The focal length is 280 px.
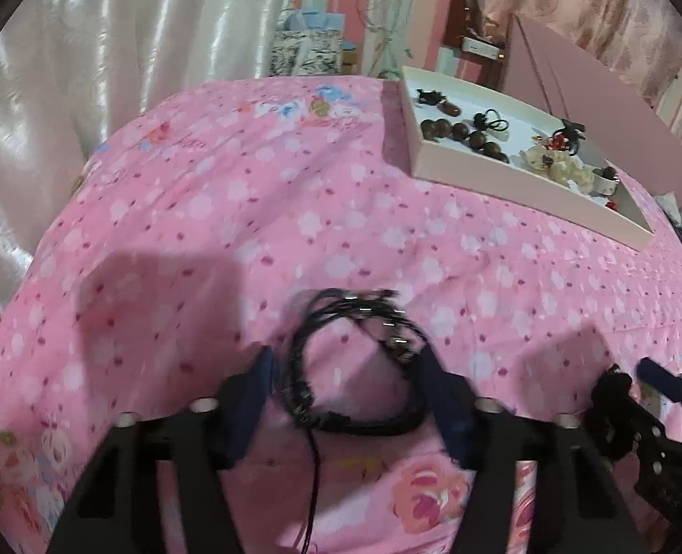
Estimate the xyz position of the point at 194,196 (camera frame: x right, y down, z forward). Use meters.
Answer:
(-0.094, -0.052, 0.162)

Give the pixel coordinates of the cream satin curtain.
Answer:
(68,79)

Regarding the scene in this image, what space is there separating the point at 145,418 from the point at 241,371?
54 millimetres

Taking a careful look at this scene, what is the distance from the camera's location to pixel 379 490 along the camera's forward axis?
3.66 inches

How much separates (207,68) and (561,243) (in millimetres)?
607

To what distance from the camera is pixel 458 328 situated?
0.456ft

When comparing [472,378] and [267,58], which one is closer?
[472,378]

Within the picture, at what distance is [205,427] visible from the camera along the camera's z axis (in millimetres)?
64

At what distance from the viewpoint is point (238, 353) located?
0.397 feet

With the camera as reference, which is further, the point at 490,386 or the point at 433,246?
the point at 433,246

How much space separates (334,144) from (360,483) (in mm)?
232

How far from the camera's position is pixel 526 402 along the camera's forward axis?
0.12 metres

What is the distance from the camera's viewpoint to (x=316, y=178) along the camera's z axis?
19.1cm

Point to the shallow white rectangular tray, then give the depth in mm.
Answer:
(520, 189), 196 mm

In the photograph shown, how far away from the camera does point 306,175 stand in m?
0.19

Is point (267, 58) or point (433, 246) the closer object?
point (433, 246)

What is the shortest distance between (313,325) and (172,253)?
9.1 cm

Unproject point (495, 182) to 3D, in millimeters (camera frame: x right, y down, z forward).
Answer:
(124, -77, 196)

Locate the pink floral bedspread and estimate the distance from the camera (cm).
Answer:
[262,180], 18.1 cm

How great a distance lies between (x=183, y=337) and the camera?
119mm
